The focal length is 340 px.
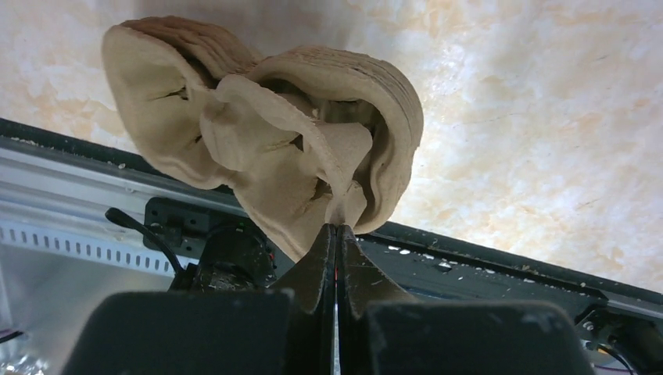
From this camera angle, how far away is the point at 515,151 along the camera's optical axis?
34.9cm

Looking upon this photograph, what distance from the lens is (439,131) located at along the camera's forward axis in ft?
1.092

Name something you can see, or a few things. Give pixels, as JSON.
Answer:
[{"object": "carrier", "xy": [266, 132]}]

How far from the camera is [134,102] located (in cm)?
22.0

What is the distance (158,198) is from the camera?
0.357 meters

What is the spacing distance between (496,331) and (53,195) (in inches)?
17.48

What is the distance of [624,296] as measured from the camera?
491 millimetres

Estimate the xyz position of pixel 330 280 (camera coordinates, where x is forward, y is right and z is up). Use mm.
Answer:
(89, -2, -25)

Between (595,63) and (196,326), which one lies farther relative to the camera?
(595,63)

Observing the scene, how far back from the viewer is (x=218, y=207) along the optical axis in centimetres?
36.7

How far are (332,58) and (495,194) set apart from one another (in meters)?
0.285

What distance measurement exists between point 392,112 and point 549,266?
409 mm

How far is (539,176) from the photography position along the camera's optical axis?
1.205 feet

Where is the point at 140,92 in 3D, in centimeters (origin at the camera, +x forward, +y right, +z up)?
(21.9, -12.9, 6.2)

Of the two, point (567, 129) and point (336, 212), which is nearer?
point (336, 212)

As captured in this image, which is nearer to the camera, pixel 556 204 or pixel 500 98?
pixel 500 98

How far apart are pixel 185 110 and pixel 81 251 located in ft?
0.894

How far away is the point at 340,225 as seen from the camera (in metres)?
0.145
